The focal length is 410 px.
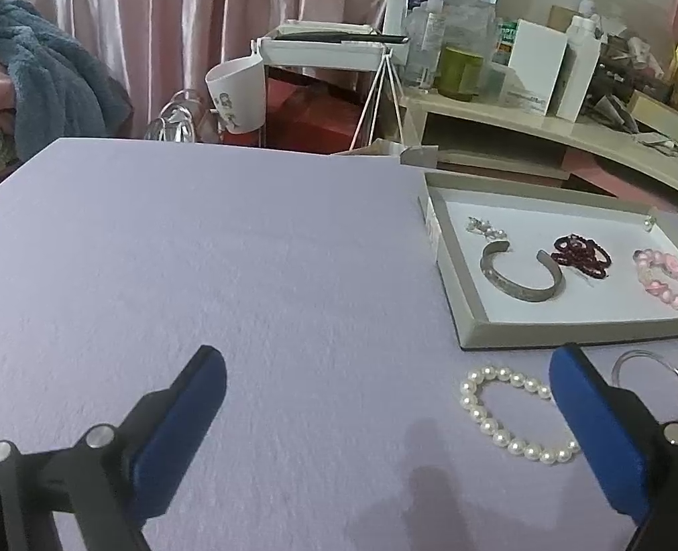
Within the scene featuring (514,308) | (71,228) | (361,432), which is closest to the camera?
(361,432)

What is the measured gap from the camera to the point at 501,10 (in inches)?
34.67

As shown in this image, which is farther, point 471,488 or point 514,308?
point 514,308

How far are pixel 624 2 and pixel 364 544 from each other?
1.35m

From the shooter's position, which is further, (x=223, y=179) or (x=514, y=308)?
(x=223, y=179)

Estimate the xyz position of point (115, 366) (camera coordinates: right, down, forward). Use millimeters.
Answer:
(-133, 55, 213)

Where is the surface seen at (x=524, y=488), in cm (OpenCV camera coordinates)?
(9.0, 11.2, 17.6)

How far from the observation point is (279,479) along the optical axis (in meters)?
0.18

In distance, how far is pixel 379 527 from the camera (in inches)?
6.39

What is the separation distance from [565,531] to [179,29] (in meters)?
1.15

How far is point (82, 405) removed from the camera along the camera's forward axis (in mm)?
190

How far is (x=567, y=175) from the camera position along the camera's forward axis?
2.494 ft

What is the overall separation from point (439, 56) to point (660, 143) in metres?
0.62

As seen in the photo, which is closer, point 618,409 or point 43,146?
point 618,409

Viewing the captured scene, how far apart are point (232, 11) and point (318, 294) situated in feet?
2.89

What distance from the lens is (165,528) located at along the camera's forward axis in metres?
0.15

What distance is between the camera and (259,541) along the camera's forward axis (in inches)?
6.03

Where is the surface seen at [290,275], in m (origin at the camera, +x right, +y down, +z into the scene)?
(-0.034, 0.000, 0.288)

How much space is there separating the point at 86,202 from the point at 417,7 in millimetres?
664

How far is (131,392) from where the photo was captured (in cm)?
20.3

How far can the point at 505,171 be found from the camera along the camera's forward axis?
76.5cm

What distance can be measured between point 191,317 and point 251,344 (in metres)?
0.04

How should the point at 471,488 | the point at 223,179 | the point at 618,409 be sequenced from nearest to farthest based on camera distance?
1. the point at 618,409
2. the point at 471,488
3. the point at 223,179
